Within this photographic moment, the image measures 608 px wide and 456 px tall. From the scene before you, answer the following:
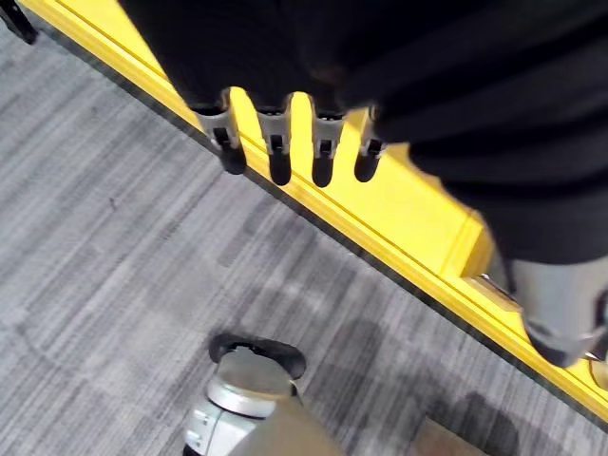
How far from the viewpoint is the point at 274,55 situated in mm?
75

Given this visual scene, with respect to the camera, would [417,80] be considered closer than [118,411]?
Yes

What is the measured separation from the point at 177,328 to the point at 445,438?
22.41 inches

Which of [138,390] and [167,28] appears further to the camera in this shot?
[138,390]

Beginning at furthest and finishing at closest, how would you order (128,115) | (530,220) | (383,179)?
(128,115), (383,179), (530,220)

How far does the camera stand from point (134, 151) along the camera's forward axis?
1.894 feet

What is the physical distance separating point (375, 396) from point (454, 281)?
0.31 meters

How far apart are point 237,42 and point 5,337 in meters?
0.68

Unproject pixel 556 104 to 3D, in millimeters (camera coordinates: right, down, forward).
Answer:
(54, -31, 65)

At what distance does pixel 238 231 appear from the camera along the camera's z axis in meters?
0.59

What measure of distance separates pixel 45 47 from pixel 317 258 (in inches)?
26.50

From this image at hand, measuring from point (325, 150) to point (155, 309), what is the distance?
51.2 centimetres

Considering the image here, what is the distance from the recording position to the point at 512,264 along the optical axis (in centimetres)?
11.5

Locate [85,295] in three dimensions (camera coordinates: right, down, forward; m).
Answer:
(-0.396, 0.091, 0.526)

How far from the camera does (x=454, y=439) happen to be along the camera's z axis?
589 mm

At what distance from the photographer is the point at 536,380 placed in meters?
0.67

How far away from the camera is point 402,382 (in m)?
0.61

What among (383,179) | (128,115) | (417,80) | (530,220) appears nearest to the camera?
(417,80)

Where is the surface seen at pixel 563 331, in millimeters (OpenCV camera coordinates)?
(114, 39, 132)

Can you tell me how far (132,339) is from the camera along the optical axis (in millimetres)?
532

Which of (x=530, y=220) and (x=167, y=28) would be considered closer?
(x=167, y=28)

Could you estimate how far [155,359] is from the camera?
534 mm

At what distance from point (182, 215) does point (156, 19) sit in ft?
1.80
